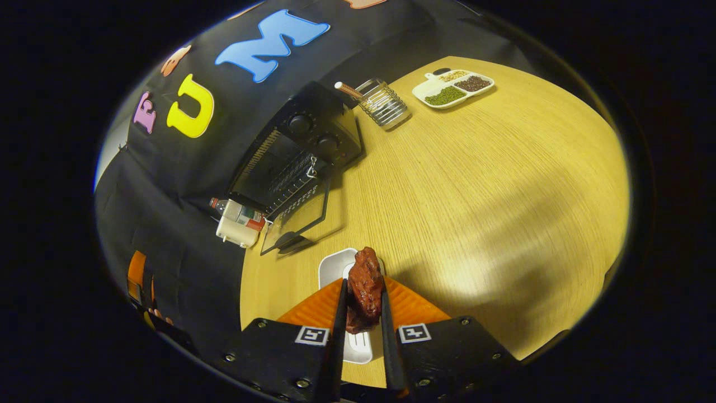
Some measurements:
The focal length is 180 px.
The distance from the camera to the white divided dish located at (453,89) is 22 centimetres.
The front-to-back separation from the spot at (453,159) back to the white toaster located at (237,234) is 34 centimetres.
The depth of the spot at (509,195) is 13 centimetres.
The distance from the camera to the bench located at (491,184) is 14 centimetres.
